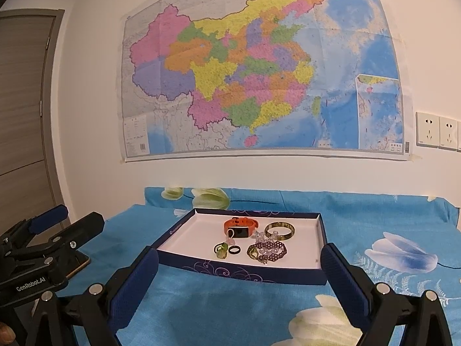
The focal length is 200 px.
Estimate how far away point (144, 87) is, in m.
0.565
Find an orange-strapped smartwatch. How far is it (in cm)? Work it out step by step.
Location: (236, 227)
Endpoints: (223, 227), (257, 227)
Span in pixels = 257 − 223 = 34 px
Actual span ≈ 6.8 cm
Distance from the camera = focal length × actual span ÷ span in pixels = 200 × 6.8 ÷ 34 = 40.0 cm
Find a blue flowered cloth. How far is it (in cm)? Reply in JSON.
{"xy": [198, 331], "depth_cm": 19.5}
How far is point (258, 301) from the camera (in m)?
0.239
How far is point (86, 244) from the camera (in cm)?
37.5
